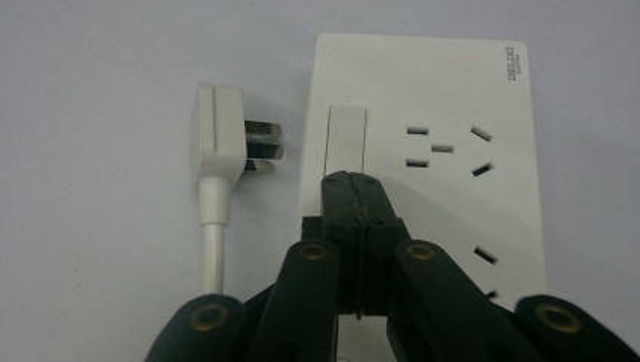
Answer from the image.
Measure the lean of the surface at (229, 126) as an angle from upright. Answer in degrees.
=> 64 deg
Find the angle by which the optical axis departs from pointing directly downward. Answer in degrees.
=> 15 deg
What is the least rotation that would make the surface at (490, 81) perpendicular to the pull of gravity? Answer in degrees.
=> 1 deg
